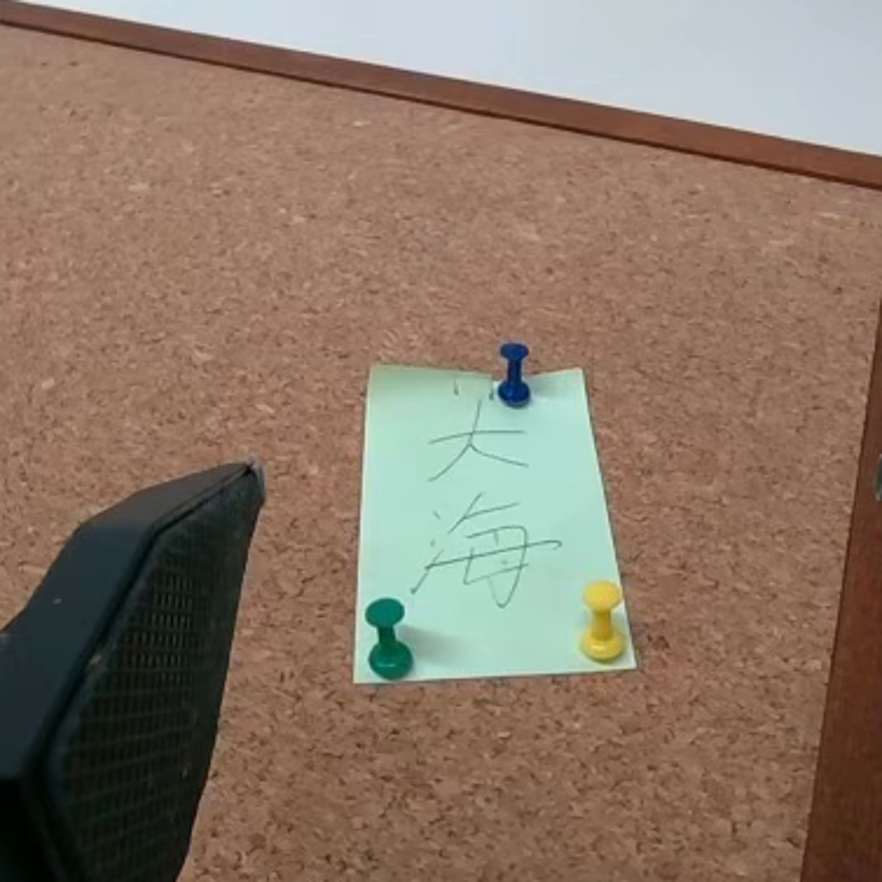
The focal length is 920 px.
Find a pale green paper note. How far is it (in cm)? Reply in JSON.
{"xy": [480, 527], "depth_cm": 18.2}
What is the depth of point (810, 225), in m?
0.257
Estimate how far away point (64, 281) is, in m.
0.238
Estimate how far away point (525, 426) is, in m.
0.201
